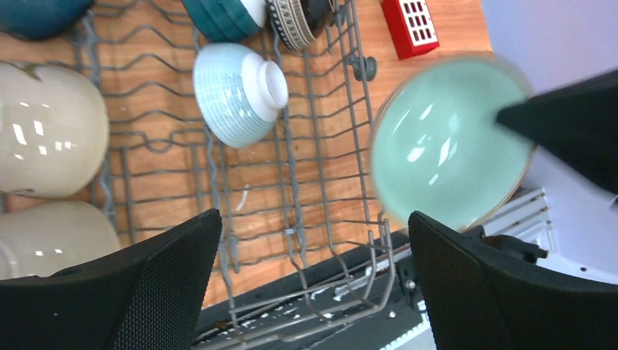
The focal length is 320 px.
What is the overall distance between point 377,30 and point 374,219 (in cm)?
29.4

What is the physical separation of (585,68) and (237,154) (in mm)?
604

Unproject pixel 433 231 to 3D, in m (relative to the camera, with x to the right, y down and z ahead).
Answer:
(0.045, 0.020, 0.120)

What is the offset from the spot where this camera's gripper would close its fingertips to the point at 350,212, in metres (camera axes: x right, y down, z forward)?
(0.052, 0.030, 0.297)

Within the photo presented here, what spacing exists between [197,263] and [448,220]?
16.9 centimetres

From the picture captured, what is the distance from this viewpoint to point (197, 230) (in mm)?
123

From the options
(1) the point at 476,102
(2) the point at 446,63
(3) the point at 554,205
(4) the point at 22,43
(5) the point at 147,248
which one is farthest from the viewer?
(3) the point at 554,205

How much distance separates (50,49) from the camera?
0.309m

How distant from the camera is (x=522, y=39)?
60.5 cm

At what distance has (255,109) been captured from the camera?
307mm

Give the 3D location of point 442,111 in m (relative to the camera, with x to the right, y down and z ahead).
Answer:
(0.083, -0.043, 0.204)

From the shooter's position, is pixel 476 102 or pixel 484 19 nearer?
pixel 476 102

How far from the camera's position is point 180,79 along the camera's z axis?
1.190 ft

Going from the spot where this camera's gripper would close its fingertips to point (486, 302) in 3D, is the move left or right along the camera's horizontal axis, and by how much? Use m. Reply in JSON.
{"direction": "right", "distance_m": 0.046}

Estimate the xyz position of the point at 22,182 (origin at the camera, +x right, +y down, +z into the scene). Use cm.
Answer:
(-22.0, 0.3, 23.4)

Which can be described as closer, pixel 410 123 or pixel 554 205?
pixel 410 123

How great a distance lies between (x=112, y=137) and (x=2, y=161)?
0.113 m

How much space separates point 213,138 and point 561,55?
0.620m

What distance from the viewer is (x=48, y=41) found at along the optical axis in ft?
1.013

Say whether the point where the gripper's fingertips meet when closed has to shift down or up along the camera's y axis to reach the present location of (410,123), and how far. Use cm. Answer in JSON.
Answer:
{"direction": "up", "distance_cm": 5.3}

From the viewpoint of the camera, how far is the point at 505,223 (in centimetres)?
59.5

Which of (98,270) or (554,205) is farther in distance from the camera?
(554,205)

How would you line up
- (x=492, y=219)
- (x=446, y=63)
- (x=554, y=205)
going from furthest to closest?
(x=554, y=205), (x=492, y=219), (x=446, y=63)

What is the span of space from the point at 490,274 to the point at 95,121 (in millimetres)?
293

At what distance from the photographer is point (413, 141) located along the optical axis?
205 mm

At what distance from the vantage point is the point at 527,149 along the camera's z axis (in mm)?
211

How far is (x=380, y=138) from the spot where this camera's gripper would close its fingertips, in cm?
7.0
